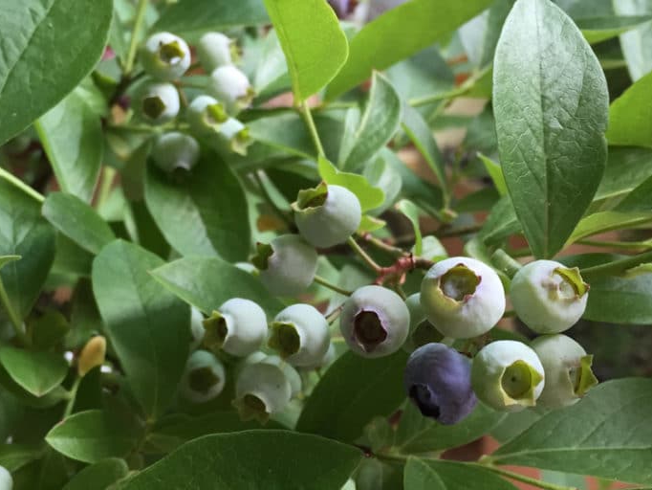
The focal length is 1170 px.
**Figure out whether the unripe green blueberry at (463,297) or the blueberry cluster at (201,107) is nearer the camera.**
Pretty sure it's the unripe green blueberry.

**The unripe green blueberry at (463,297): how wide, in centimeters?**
The unripe green blueberry at (463,297): about 1.3 centimeters.

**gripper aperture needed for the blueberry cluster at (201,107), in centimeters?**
Roughly 2.7 centimeters.

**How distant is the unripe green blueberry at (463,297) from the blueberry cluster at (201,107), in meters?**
Roughly 0.085 meters in a straight line.

